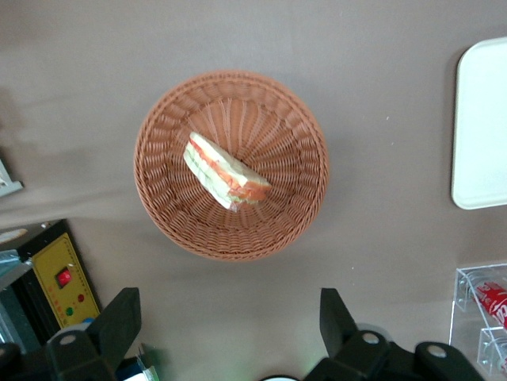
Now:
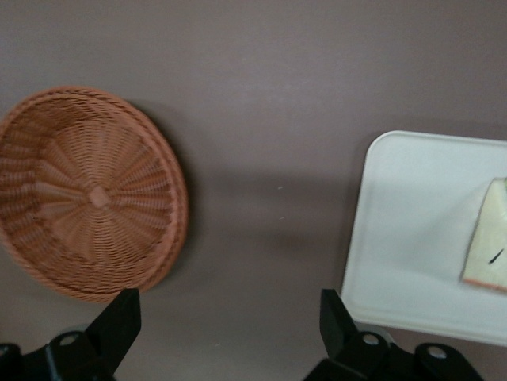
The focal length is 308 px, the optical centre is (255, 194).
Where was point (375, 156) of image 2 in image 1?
[465, 71]
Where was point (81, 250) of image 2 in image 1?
[224, 221]
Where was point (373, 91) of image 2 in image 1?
[455, 13]
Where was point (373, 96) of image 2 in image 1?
[456, 18]
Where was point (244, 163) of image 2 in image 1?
[354, 105]
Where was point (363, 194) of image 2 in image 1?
[457, 104]
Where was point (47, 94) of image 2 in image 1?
[186, 85]
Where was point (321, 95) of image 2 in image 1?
[411, 29]
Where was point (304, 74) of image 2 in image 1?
[395, 14]
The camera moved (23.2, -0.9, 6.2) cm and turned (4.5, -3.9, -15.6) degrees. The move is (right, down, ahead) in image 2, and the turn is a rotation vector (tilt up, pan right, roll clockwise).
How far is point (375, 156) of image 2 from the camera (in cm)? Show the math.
Same point in image 1: (465, 71)
Lens distortion: small
Corrected for the turn = (465, 71) rotated by (-4.5, 3.9, 15.6) degrees = (516, 157)
Shift in x = 516 - 375 = 141 px
Pixels from centre = 516 - 255 = 261 px
Depth = (focal length * move right - pixels from centre * move ahead) / shift = (308 * 23.2 - 261 * 6.2) / 141 = (7145.6 - 1618.2) / 141 = 5527.4 / 141 = 39.2 cm
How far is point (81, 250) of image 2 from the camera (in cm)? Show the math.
Same point in image 1: (224, 221)
Lens distortion: small
Corrected for the turn = (224, 221) rotated by (-4.5, 3.9, 15.6) degrees = (235, 239)
Shift in x = 235 - 81 = 154 px
Pixels from centre = 235 - 255 = -20 px
Depth = (focal length * move right - pixels from centre * move ahead) / shift = (308 * 23.2 - (-20) * 6.2) / 154 = (7145.6 - (-124)) / 154 = 7269.6 / 154 = 47.2 cm
